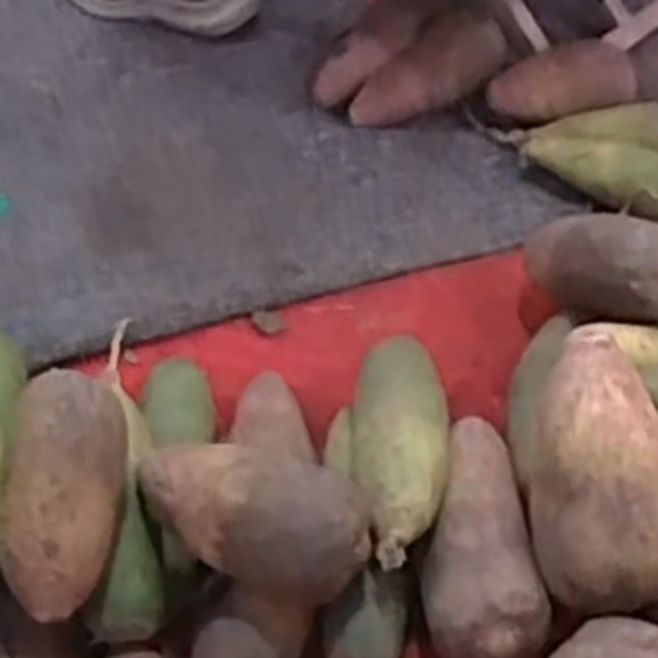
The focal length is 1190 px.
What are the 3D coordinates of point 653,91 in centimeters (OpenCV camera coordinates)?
(28.7, -21.0, 110.3)

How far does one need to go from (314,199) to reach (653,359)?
36.1 cm

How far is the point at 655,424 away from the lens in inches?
26.29

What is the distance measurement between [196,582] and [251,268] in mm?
295

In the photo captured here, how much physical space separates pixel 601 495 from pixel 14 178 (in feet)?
2.172

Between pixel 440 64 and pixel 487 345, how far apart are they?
0.973 feet

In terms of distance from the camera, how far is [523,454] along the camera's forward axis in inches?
29.65

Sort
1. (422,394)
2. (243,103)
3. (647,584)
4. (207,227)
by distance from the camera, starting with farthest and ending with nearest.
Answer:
(243,103) → (207,227) → (422,394) → (647,584)

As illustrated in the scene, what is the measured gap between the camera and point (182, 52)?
1.196 meters

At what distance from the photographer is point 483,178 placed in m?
1.045

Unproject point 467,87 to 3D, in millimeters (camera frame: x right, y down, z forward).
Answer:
(122, -212, 1086)

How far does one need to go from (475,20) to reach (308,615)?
2.226ft

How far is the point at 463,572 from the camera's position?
673mm

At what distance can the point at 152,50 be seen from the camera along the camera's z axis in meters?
1.203

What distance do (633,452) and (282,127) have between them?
58.1cm

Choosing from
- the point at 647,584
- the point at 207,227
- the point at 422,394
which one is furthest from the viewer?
the point at 207,227

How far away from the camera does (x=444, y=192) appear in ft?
3.371

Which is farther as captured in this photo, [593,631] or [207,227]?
[207,227]

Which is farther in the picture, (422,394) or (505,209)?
(505,209)

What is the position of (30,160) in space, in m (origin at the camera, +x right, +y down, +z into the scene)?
(-0.282, -0.159, 1.128)

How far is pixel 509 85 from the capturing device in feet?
3.438

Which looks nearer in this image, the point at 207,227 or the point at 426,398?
the point at 426,398

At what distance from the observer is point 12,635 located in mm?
669
